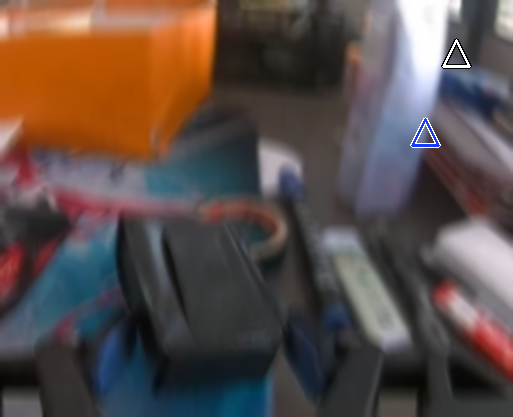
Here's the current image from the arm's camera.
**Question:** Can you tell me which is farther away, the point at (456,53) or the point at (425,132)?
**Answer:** point at (456,53)

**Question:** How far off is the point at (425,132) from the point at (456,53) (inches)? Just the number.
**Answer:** 15.2

